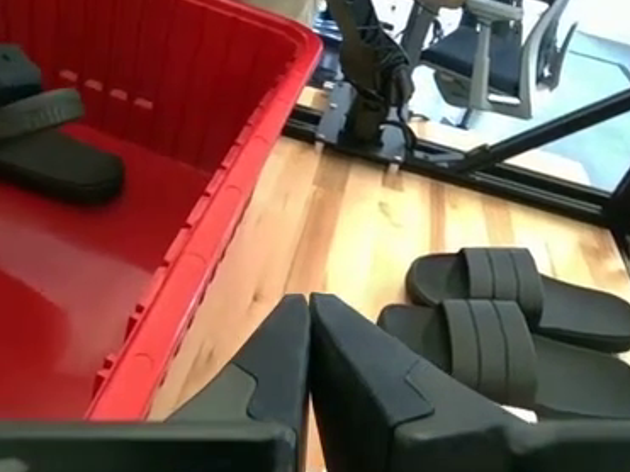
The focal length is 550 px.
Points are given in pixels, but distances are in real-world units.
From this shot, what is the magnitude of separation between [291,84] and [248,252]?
200mm

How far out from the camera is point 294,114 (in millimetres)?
833

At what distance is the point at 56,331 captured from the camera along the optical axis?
43.0cm

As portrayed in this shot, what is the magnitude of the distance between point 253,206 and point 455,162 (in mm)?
317

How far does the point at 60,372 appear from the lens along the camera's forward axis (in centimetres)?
40.3

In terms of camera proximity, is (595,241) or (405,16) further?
(405,16)

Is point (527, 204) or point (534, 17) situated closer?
point (527, 204)

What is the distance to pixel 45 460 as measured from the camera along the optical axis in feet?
0.11

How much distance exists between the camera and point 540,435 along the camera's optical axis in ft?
0.12

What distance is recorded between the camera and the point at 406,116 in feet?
2.66

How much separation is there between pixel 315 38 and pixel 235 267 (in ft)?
0.81

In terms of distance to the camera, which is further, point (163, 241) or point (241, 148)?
point (163, 241)

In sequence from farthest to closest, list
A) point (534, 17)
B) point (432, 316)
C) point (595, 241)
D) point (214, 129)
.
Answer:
point (534, 17) → point (595, 241) → point (214, 129) → point (432, 316)

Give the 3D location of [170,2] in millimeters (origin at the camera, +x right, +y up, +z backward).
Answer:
(-151, 243, -553)

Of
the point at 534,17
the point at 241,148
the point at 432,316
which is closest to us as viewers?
the point at 241,148

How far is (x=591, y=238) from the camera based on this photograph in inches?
30.66

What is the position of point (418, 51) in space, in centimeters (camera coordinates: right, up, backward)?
(37.3, 67.6, -203.8)

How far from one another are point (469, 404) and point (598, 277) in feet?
2.38

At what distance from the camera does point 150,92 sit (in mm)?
612

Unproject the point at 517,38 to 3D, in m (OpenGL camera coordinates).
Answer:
(0.815, 0.807, -2.296)

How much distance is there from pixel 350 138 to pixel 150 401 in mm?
630

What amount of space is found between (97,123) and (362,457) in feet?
2.15

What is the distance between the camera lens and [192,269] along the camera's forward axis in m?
0.26
